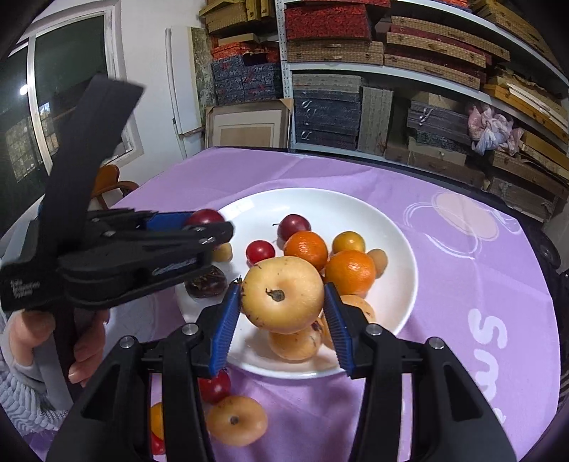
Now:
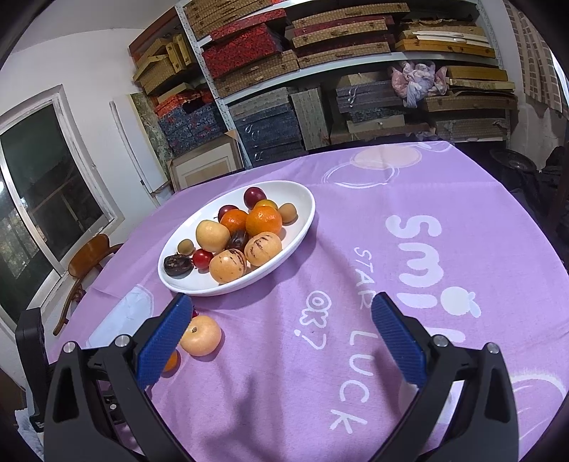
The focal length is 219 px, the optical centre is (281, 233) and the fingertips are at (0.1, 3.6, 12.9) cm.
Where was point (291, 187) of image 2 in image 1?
[382, 224]
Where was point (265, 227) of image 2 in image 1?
[357, 288]
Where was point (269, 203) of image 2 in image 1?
[362, 246]
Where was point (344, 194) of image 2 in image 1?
[436, 257]
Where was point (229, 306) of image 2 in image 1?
[281, 381]
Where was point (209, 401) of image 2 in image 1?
out of view
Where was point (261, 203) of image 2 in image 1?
[354, 244]
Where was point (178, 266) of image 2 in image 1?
[208, 289]
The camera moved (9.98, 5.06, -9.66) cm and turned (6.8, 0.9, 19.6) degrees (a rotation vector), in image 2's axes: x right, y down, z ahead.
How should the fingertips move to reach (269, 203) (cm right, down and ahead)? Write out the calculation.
Match in image 1: (362, 246)
Lens distortion: small
With the camera's turn undone = (362, 246) rotated by (-6.8, -0.9, -19.6) degrees = (363, 244)
Parallax in x = 363 - 269 = 94 px
Pixels from centre = 363 - 281 = 82 px
Depth = (focal length · move right - pixels from centre · move ahead) / parallax = (219 · 9.98 - 82 · (-9.66)) / 94 = (2185.62 - (-792.12)) / 94 = 2977.74 / 94 = 31.7 cm
Right of the camera = (x - centre x) · depth / focal length = (269 - 281) · 31.7 / 219 = -1.7 cm
Down from the camera = (y - centre y) · depth / focal length = (203 - 233) · 31.7 / 219 = -4.3 cm
From the fingertips = (right, down, depth) - fingertips = (-1.7, -4.3, 31.7) - (0.1, 3.6, 12.9) = (-1.8, -7.9, 18.8) cm
Is that point where the fingertips would close? no
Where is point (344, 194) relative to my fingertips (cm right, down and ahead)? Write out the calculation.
Match in image 1: (436, 257)
Lens distortion: too large to triangulate
Depth by eye ≈ 33.2 cm
Right of the camera ≈ 10.1 cm
Down from the camera ≈ -6.2 cm
From the fingertips = (right, down, depth) - fingertips = (10.1, -6.2, 33.2) - (0.1, 3.6, 12.9) = (10.0, -9.8, 20.3) cm
Is that point where the fingertips would close? no
